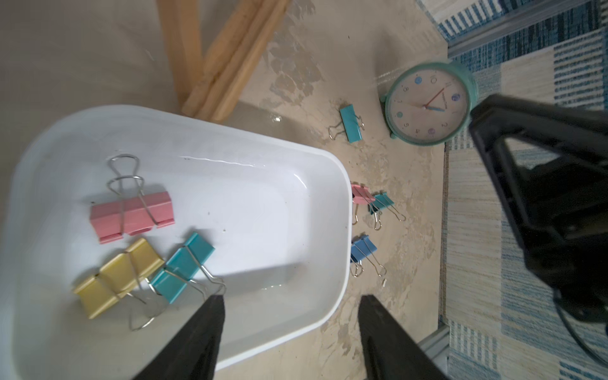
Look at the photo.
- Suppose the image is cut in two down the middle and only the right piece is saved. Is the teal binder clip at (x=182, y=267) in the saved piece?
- no
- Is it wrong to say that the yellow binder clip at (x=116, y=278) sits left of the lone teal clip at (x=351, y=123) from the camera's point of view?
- no
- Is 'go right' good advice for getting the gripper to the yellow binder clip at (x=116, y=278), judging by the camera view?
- no
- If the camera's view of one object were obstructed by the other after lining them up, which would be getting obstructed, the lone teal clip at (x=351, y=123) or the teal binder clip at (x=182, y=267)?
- the lone teal clip
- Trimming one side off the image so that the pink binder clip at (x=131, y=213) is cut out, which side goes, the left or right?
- left
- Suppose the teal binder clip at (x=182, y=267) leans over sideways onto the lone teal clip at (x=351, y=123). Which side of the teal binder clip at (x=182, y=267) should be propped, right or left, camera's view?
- right
